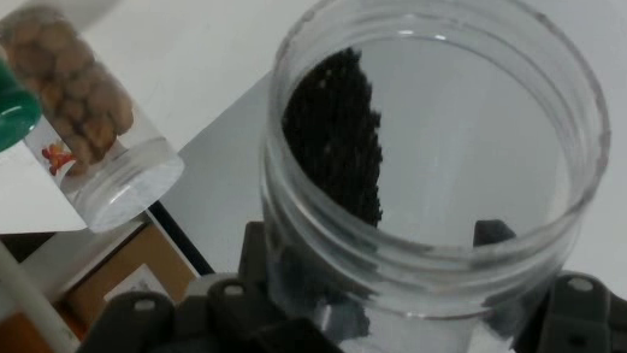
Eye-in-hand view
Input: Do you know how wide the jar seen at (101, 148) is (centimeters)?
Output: Around 6.1cm
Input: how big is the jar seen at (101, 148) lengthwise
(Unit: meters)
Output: Around 0.133m
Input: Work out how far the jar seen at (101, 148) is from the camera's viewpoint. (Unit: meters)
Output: Around 0.393m
